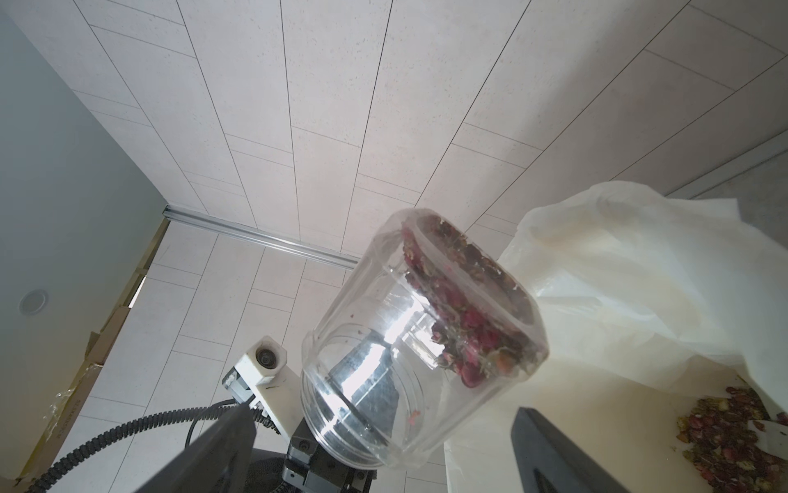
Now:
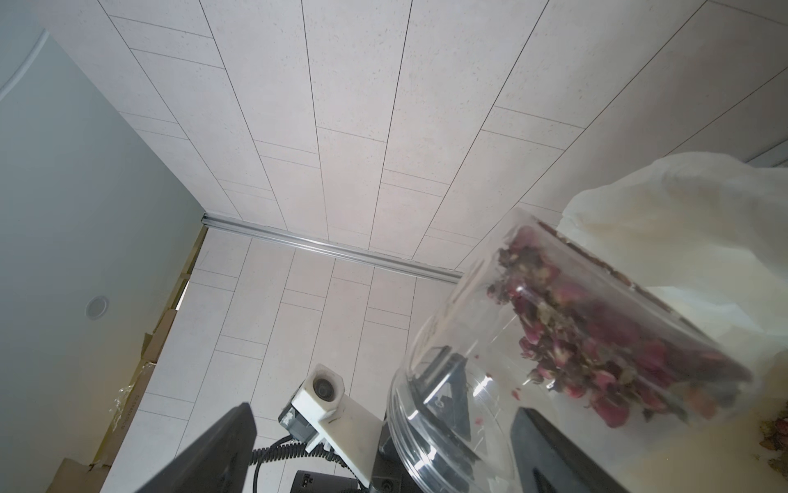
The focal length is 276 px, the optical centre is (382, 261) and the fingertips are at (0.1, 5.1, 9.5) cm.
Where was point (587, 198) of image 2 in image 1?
[538, 214]
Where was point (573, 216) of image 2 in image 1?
[526, 230]
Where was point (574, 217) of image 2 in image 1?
[527, 231]
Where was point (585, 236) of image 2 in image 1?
[535, 248]
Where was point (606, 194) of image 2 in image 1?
[553, 212]
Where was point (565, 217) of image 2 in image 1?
[520, 230]
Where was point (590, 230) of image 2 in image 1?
[540, 243]
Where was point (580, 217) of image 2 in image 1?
[532, 231]
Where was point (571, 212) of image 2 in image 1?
[525, 226]
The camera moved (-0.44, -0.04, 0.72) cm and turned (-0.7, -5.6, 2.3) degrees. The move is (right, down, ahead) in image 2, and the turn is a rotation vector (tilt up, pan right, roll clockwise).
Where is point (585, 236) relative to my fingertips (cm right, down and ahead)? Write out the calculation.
Match in image 1: (535, 248)
Lens distortion: small
With the camera's turn undone = (535, 248) rotated by (0.7, 5.6, -2.3) degrees = (572, 237)
Disparity in x = 572 - 585 = -13 px
Pixels from centre = 572 - 382 = 190 px
Depth = (focal length × move right - pixels from centre × move ahead) / disparity = (276 × (-0.44) - 190 × 0.72) / (-13) = (-121.44 - 136.8) / (-13) = -258.24 / (-13) = 19.9 cm
Right of the camera = (x - centre x) × depth / focal length = (585 - 382) × 19.9 / 276 = 14.6 cm
Down from the camera = (y - centre y) × depth / focal length = (236 - 261) × 19.9 / 276 = -1.8 cm
Offset = (right, down, depth) - fingertips = (14.6, -1.8, 19.9) - (0.1, 5.1, 9.5) = (14.5, -6.9, 10.4) cm
Between the fingers? no
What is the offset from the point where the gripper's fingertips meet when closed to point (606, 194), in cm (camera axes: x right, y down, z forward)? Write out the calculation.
Match in image 1: (553, 212)
Lens distortion: small
With the camera's turn undone = (553, 212) rotated by (0.7, 5.6, -2.3) degrees = (591, 197)
Disparity in x = 591 - 606 = -15 px
Pixels from centre = 591 - 382 = 209 px
Depth = (focal length × move right - pixels from centre × move ahead) / disparity = (276 × (-0.44) - 209 × 0.72) / (-15) = (-121.44 - 150.48) / (-15) = -271.92 / (-15) = 18.1 cm
Right of the camera ≈ 14.8 cm
Down from the camera ≈ -4.1 cm
Offset = (right, down, depth) - fingertips = (14.8, -4.1, 18.1) - (0.1, 5.1, 9.5) = (14.7, -9.2, 8.6) cm
Between the fingers? no
